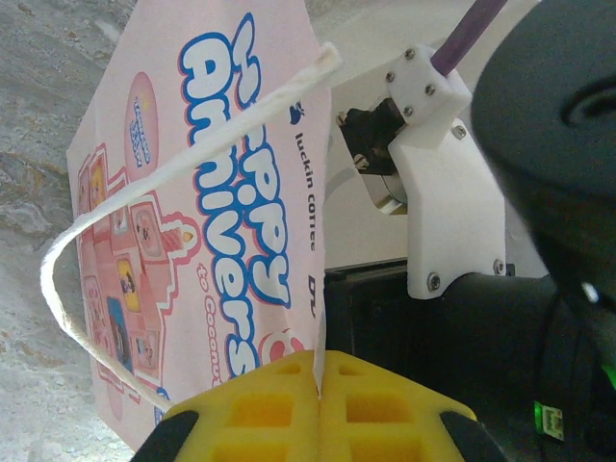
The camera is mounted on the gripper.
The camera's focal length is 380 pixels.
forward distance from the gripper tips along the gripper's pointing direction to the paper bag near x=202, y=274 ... 4.2 cm
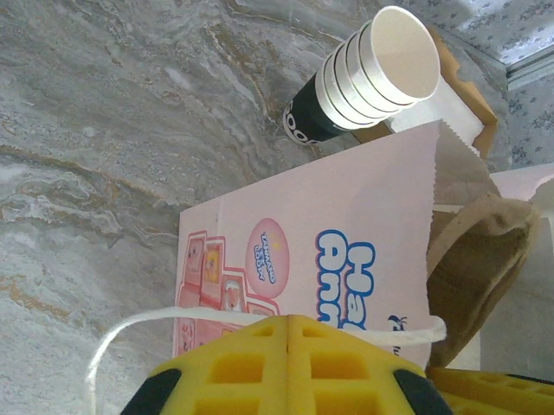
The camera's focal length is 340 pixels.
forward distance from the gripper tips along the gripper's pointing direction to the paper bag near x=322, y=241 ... 4.8 cm
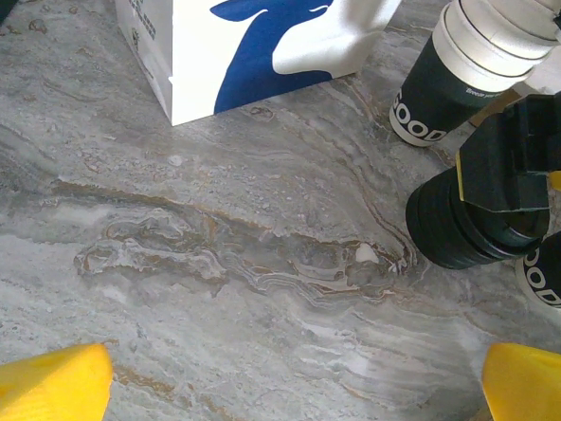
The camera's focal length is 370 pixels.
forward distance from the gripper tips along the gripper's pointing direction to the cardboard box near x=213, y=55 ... 22.1 cm
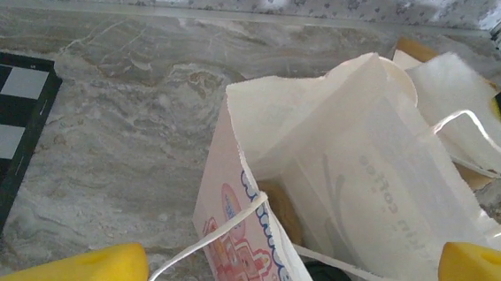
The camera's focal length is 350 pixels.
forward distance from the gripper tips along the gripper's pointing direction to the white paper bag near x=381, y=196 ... 16.7 cm
